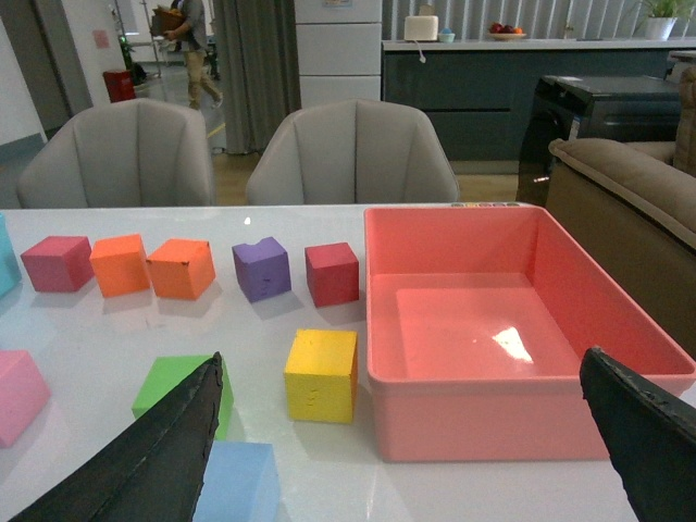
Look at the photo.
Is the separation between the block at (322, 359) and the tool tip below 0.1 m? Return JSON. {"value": false}
